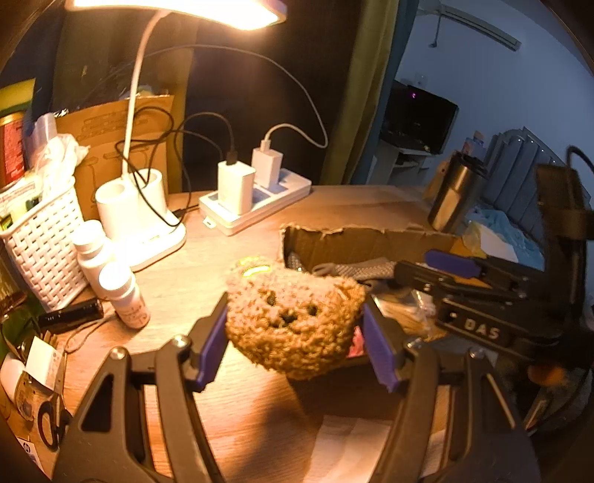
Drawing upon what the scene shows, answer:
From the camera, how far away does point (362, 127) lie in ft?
2.87

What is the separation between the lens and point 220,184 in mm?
272

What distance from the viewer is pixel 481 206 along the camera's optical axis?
4.761 feet

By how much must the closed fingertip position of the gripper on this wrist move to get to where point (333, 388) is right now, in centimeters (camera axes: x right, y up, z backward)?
(3.3, -9.4, -3.5)

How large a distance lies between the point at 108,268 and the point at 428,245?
0.35 m

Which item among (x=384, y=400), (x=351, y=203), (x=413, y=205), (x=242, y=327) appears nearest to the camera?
(x=242, y=327)

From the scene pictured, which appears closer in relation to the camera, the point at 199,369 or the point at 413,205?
the point at 199,369

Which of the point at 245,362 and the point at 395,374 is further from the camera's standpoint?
the point at 245,362

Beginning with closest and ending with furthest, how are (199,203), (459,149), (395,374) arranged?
(395,374), (199,203), (459,149)

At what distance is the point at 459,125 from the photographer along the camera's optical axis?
4.531 ft

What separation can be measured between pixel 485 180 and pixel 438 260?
28.3 centimetres

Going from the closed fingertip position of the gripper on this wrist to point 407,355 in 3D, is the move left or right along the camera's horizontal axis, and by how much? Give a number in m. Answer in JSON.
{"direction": "right", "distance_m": 0.042}

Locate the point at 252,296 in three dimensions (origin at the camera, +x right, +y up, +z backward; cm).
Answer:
(-1.9, -2.5, -9.9)

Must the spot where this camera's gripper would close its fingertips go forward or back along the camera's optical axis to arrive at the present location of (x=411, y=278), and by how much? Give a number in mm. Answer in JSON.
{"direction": "forward", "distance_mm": 25}

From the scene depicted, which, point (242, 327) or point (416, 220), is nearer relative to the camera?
point (242, 327)

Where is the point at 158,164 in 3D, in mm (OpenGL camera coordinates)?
(-187, 102, -257)

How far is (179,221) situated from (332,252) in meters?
0.20

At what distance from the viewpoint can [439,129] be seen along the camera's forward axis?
4.324ft

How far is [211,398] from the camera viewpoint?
0.454 feet

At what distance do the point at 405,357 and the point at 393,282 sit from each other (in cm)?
15.3

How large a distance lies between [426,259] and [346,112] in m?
0.76

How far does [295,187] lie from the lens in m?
0.37

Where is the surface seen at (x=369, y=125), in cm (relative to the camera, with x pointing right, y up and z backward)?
(32.4, 49.9, -86.1)

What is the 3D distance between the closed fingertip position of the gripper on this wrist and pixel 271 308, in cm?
3.8

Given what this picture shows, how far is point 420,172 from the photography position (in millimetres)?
1522

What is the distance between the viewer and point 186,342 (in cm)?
7.2

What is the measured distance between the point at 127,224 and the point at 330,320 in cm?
24.2
